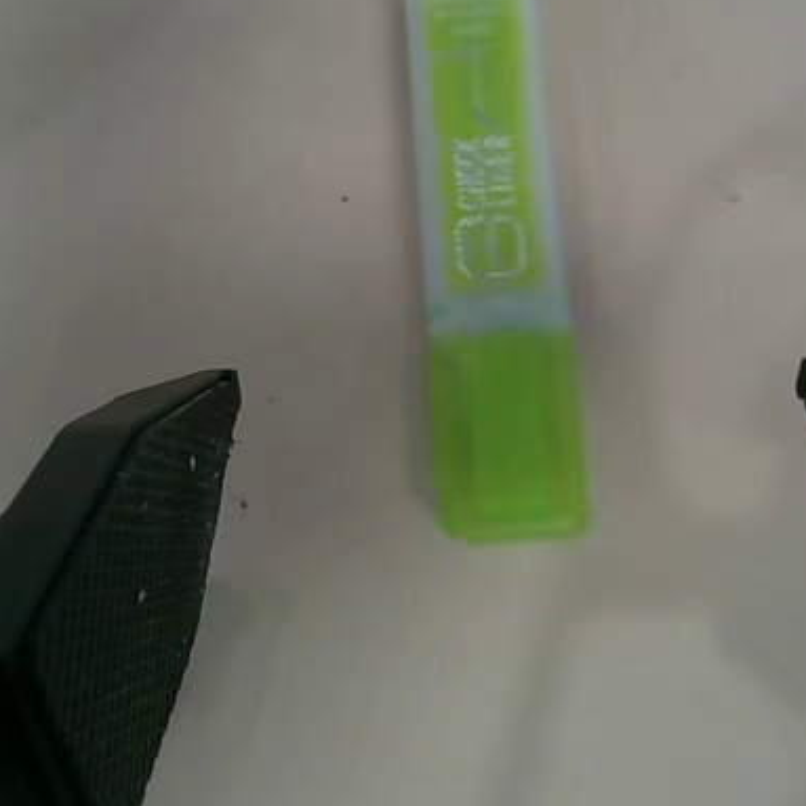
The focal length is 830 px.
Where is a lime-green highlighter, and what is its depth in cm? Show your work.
Pixel: (506, 419)
Edge pixels: (423, 252), (560, 243)
Apparent span = √((560 − 423)² + (252 − 243)²) = 137 px
True span ≈ 2.6 cm
Depth = focal length × true span / apparent span = 830 × 2.6 / 137 = 15.8 cm
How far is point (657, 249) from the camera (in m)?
0.161
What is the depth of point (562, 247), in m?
0.160
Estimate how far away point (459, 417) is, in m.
0.147
